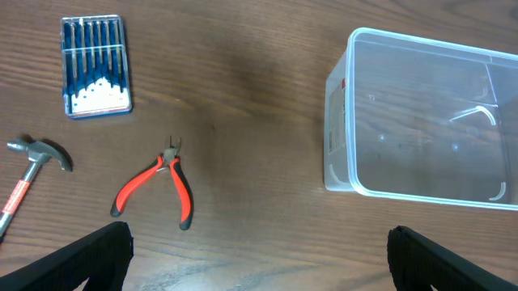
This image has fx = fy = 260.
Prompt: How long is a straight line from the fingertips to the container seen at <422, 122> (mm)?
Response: Around 379 mm.

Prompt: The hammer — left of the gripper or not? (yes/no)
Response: Yes.

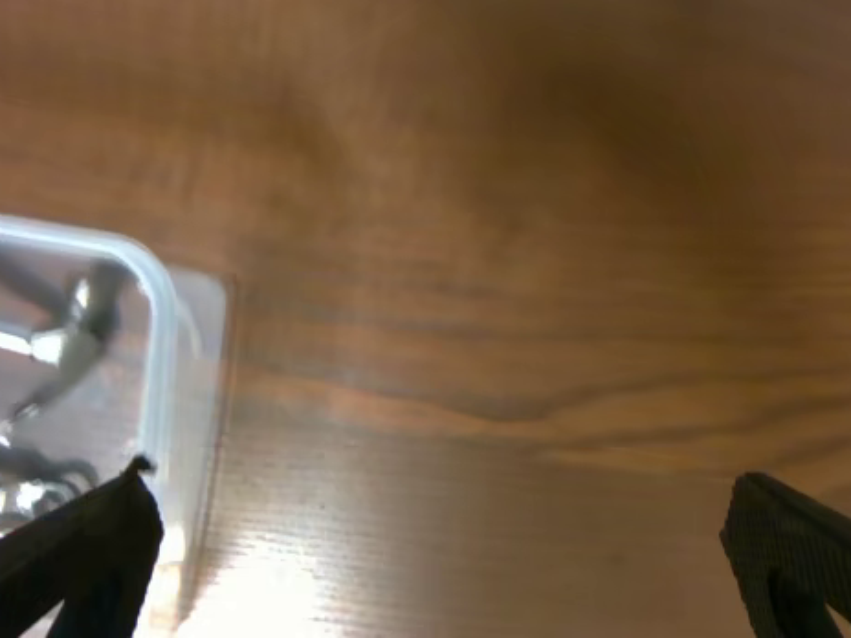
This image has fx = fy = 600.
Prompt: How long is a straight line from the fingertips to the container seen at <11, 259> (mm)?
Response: Around 240 mm.

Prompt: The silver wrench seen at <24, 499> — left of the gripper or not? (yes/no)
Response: Yes.

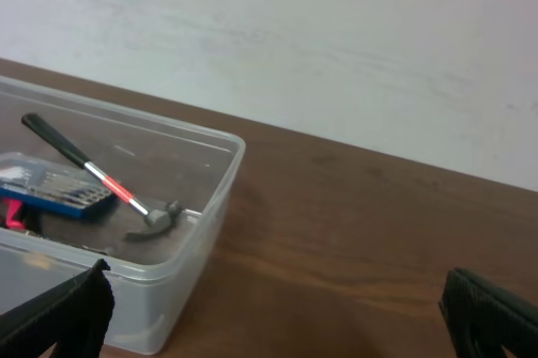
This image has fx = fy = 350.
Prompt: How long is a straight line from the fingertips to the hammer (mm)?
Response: Around 272 mm.

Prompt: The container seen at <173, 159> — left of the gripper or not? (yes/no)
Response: Yes.

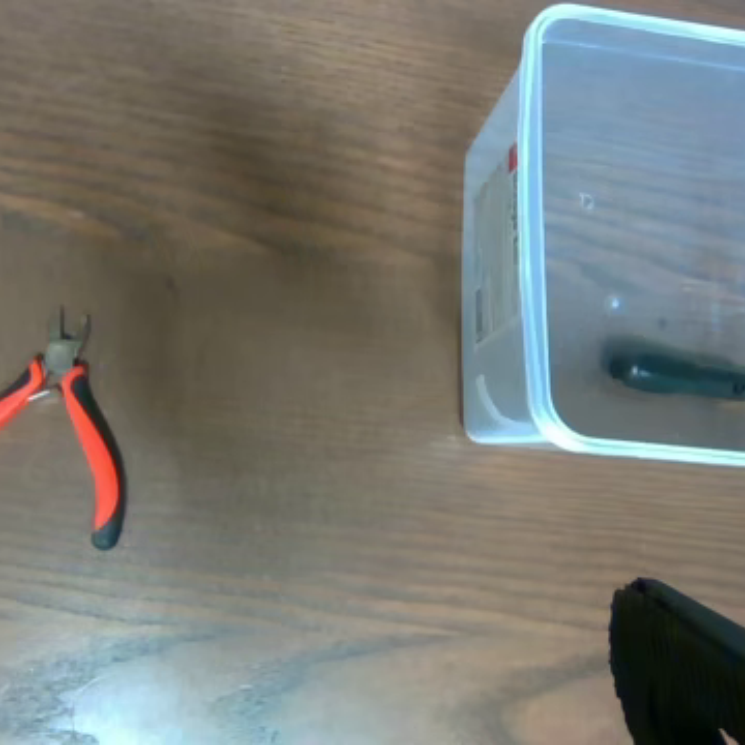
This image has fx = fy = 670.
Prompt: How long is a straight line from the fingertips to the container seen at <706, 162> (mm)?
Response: Around 401 mm.

